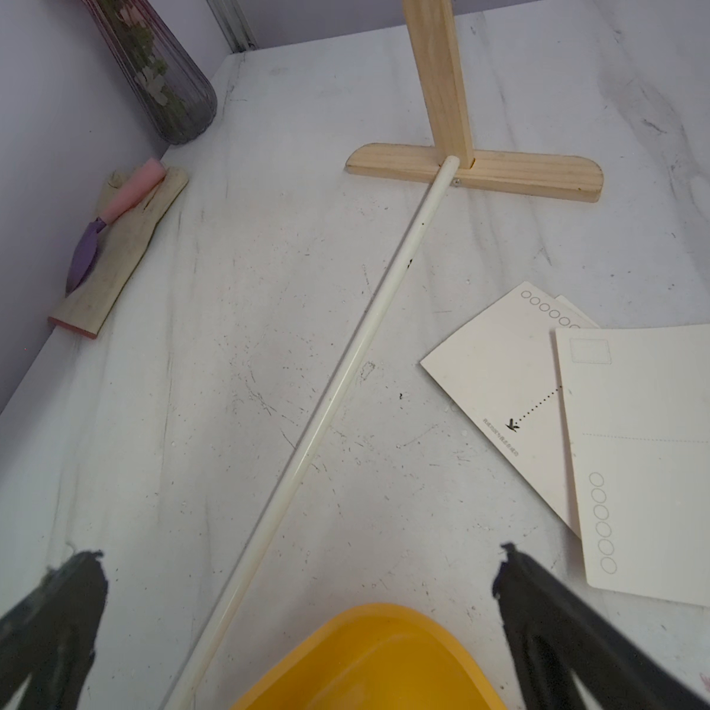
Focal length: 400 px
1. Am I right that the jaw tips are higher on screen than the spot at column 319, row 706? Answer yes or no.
Yes.
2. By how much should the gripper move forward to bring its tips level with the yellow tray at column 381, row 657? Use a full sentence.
Along the gripper's pointing direction, the yellow tray lies ahead of the fingertips by 0.069 m.
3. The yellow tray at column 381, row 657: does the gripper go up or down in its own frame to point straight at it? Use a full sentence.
In the end effector's frame, the vertical direction toward the yellow tray at column 381, row 657 is down.
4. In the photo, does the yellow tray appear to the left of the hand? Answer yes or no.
no
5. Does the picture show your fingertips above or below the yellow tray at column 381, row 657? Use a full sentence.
In the picture, the fingertips are above the yellow tray at column 381, row 657.
